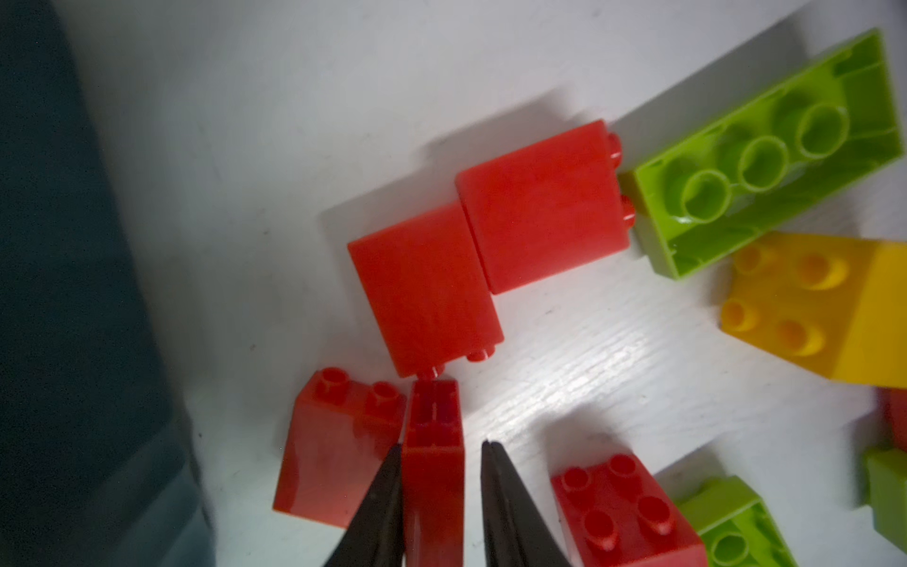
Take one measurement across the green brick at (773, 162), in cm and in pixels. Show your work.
True size ~ 3.0 cm
Edge pixels: (741, 106), (801, 211)
Size in pixels = sqrt((801 - 741)**2 + (211 - 106)**2) = 121 px
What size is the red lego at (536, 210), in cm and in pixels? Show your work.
True size ~ 3.8 cm
Edge pixels: (472, 233), (617, 183)
Size in pixels = sqrt((617 - 472)**2 + (233 - 183)**2) = 153 px
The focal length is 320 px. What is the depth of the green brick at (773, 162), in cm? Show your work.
Distance = focal length * true size / size in pixels = 320 * 3.0 / 121 = 7.9 cm
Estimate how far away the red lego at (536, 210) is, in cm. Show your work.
Distance = focal length * true size / size in pixels = 320 * 3.8 / 153 = 7.9 cm
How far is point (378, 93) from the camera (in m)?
0.089
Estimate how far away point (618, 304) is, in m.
0.103
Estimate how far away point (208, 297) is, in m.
0.100
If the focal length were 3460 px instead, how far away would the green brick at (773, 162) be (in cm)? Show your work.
Distance = focal length * true size / size in pixels = 3460 * 3.0 / 121 = 85.8 cm
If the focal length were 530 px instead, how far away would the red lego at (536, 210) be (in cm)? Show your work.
Distance = focal length * true size / size in pixels = 530 * 3.8 / 153 = 13.2 cm
